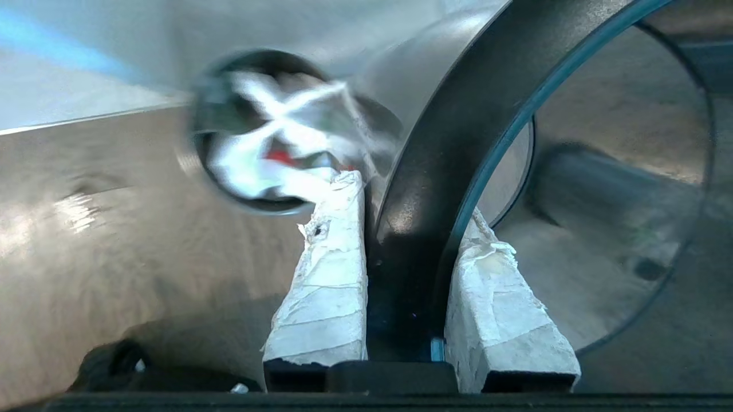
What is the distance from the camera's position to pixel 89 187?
680mm

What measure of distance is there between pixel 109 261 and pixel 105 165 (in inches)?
7.30

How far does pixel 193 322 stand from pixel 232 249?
17.4cm

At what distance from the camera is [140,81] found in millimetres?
664

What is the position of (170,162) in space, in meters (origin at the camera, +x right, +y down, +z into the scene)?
(-0.374, -0.091, 0.702)

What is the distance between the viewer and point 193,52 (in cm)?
68.5

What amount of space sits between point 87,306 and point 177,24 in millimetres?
563

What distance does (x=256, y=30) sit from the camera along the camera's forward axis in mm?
701

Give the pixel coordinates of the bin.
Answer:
[197,143]

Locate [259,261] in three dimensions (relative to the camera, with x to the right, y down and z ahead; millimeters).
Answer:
(-222, 108, 767)

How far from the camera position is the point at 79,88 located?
654 millimetres

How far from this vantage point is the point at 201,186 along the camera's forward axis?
28.31 inches

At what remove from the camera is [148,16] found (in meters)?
0.660

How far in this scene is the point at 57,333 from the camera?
0.708 m

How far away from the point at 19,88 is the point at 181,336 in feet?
1.761
